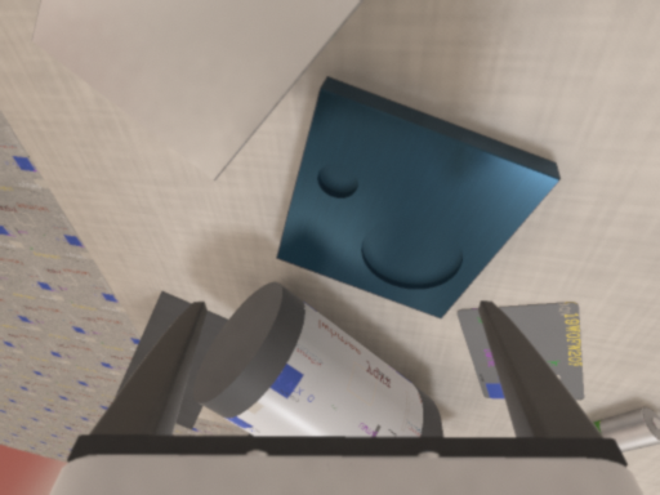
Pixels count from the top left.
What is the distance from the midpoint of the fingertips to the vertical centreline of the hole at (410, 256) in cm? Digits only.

3.0

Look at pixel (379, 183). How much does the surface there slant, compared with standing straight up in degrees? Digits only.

90

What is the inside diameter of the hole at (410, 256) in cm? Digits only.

4.3

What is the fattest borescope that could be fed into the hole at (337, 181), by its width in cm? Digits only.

1.6

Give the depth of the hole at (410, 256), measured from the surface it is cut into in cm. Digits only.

0.3

